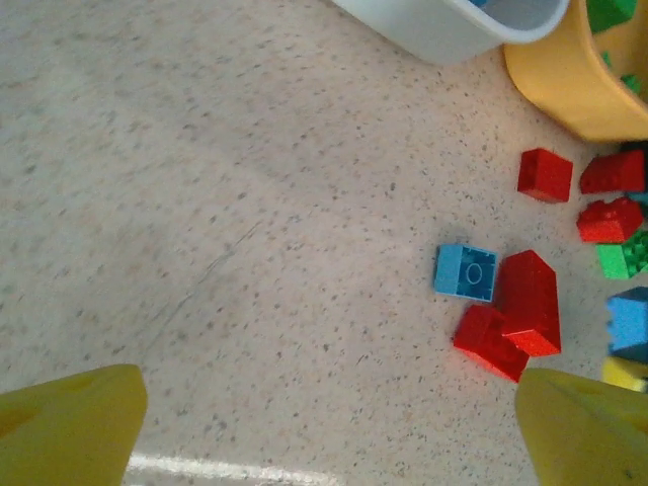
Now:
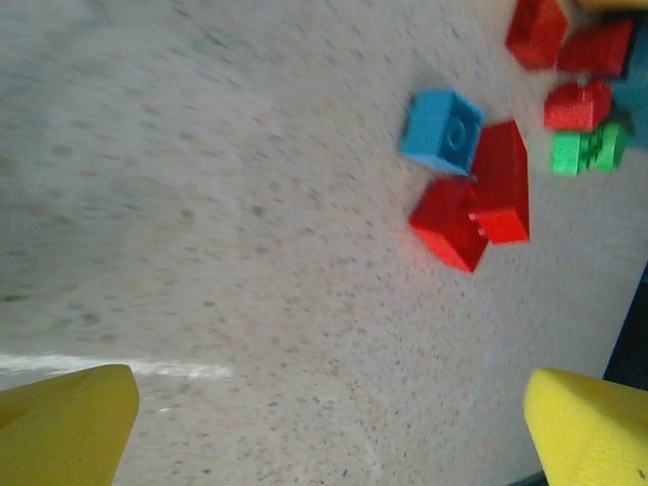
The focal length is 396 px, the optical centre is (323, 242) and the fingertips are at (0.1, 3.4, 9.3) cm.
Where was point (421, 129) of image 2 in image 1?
[445, 273]
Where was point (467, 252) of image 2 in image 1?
[508, 365]
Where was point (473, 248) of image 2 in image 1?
[514, 361]
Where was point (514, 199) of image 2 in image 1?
[539, 320]
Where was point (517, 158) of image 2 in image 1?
[541, 282]
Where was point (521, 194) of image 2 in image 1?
[549, 313]
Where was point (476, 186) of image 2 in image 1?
[502, 310]
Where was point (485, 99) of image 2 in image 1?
[509, 235]
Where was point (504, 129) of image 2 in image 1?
[522, 260]
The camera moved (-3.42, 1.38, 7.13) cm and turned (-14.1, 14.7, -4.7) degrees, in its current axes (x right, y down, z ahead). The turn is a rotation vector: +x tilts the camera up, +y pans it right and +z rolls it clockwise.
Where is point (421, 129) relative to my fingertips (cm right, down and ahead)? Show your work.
In image 1: (445, 273)
Lens distortion: small
Without the rotation = (445, 273) rotated by (14.1, -14.7, 4.7) degrees = (341, 181)
Parallax in x = 341 - 421 = -80 px
Pixels from centre = 341 - 323 = 18 px
Depth = (focal length × move right - pixels from centre × move ahead) / parallax = (396 × (-3.42) - 18 × 7.13) / (-80) = (-1354.32 - 128.34) / (-80) = -1482.66 / (-80) = 18.5 cm
Right of the camera = (x - centre x) × depth / focal length = (421 - 323) × 18.5 / 396 = 4.6 cm
Down from the camera = (y - centre y) × depth / focal length = (129 - 242) × 18.5 / 396 = -5.3 cm
From the fingertips = (right, down, depth) - fingertips = (4.6, -5.3, 18.5) - (0.1, 3.4, 9.3) = (4.5, -8.7, 9.2) cm
Between the fingers? no
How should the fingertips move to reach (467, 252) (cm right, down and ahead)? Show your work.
In image 1: (508, 365)
Lens distortion: small
Without the rotation = (508, 365) rotated by (14.1, -14.7, 4.7) degrees = (384, 267)
Parallax in x = 384 - 467 = -83 px
Pixels from centre = 384 - 323 = 61 px
Depth = (focal length × move right - pixels from centre × move ahead) / parallax = (396 × (-3.42) - 61 × 7.13) / (-83) = (-1354.32 - 434.93) / (-83) = -1789.25 / (-83) = 21.6 cm
Right of the camera = (x - centre x) × depth / focal length = (467 - 323) × 21.6 / 396 = 7.9 cm
Down from the camera = (y - centre y) × depth / focal length = (252 - 242) × 21.6 / 396 = 0.5 cm
From the fingertips = (right, down, depth) - fingertips = (7.9, 0.5, 21.6) - (0.1, 3.4, 9.3) = (7.8, -2.9, 12.3) cm
Between the fingers? no
